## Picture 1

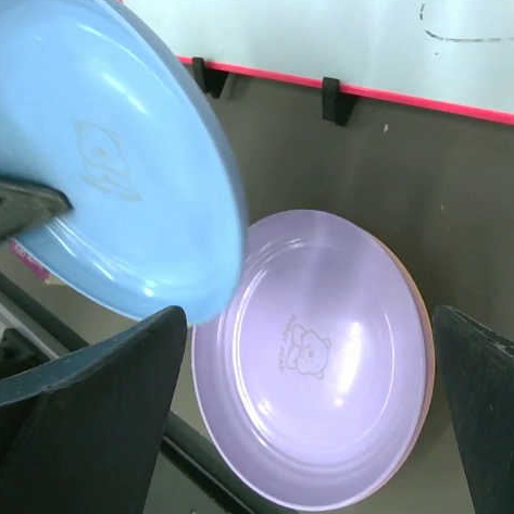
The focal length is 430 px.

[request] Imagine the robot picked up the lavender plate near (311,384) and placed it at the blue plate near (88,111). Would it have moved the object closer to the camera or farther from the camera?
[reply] closer
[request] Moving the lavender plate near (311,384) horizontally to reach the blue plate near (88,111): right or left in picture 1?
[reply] left
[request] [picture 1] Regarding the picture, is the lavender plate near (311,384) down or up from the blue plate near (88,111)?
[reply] down
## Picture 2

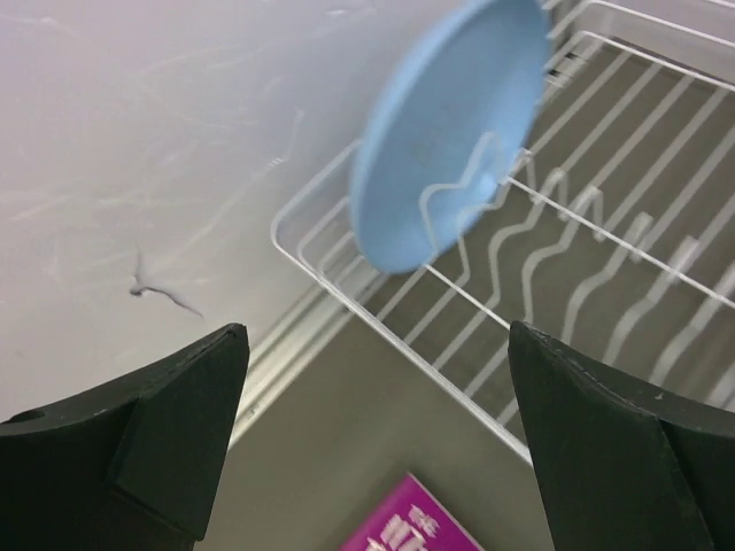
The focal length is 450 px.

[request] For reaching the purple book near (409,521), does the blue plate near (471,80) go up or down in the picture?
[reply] down
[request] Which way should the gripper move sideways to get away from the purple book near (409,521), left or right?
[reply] left
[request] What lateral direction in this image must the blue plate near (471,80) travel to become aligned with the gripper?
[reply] left
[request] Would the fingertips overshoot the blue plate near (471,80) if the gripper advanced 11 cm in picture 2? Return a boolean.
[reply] False
